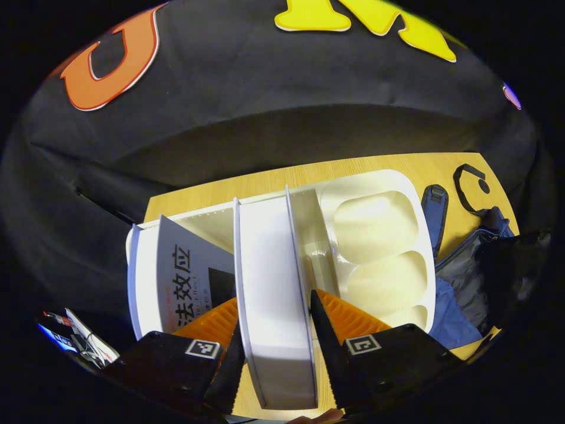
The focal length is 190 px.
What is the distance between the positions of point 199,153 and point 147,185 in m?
0.244

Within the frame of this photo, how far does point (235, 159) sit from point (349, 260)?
1.024 ft

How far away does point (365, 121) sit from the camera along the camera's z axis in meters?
0.283

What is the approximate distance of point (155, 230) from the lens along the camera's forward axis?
0.354ft

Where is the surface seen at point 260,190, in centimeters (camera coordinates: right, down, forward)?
(-4.7, -5.2, 39.3)

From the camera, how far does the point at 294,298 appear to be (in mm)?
99

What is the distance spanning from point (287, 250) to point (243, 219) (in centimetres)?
3.8

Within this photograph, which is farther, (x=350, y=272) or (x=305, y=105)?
(x=305, y=105)

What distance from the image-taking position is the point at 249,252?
11.5 centimetres

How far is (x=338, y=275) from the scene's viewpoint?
15.2 centimetres

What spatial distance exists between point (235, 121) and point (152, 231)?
245 millimetres

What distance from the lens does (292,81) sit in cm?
21.2

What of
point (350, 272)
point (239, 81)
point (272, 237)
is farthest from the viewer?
point (239, 81)

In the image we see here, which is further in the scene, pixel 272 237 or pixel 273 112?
pixel 273 112

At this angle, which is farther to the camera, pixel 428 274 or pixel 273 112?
pixel 273 112

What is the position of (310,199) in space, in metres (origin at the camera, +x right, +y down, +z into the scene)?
(0.027, -0.013, 0.181)

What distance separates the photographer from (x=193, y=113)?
0.794 ft

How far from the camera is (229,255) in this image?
19.7 centimetres

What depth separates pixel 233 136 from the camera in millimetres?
298

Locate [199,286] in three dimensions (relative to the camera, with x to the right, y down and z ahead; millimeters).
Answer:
(-65, 66, 125)

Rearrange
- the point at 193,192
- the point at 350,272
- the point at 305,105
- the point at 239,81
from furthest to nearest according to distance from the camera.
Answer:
1. the point at 193,192
2. the point at 305,105
3. the point at 239,81
4. the point at 350,272

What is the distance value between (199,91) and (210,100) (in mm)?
26

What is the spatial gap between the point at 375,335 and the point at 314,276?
9.07 inches
